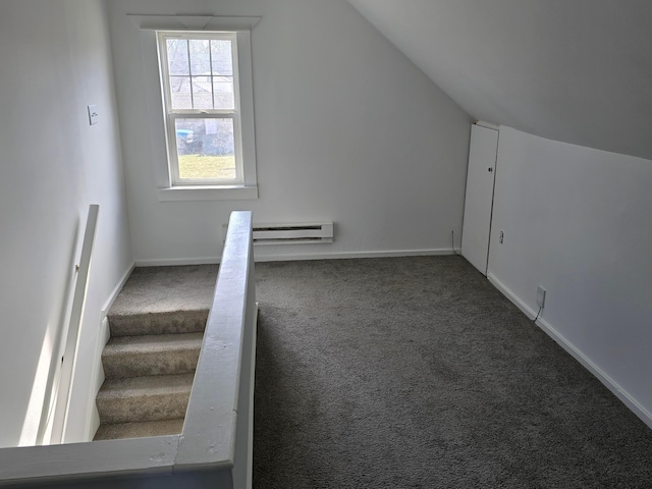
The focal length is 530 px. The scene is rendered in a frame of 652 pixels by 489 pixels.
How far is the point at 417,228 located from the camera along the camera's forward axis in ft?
15.1

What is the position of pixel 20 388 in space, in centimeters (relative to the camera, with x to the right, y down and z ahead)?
(-131, 62, 229)

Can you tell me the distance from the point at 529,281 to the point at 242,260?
1.98 m

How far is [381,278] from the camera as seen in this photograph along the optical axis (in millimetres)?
4145

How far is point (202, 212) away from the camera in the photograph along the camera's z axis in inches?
171

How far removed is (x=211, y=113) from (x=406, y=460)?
3030 millimetres

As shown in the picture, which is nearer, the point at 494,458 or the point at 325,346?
the point at 494,458

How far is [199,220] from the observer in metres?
4.37

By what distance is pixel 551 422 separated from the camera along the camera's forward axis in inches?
95.3

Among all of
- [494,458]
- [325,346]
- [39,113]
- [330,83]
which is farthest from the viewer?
[330,83]

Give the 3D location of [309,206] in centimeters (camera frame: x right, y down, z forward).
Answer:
(-14, -32, 444)

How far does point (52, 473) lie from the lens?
1072mm

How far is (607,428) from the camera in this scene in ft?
7.77

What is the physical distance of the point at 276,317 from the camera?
3.50m

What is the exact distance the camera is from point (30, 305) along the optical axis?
2.40 metres

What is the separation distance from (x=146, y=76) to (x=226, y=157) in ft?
2.76

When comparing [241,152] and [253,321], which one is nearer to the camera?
[253,321]

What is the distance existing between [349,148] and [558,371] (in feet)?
7.64

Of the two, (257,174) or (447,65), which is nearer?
(447,65)

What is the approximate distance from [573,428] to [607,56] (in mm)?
1610

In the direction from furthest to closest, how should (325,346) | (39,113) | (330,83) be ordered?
(330,83) > (325,346) > (39,113)

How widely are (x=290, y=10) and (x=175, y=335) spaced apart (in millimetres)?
2501

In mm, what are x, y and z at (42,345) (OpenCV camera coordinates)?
(-1343, 480, 2523)
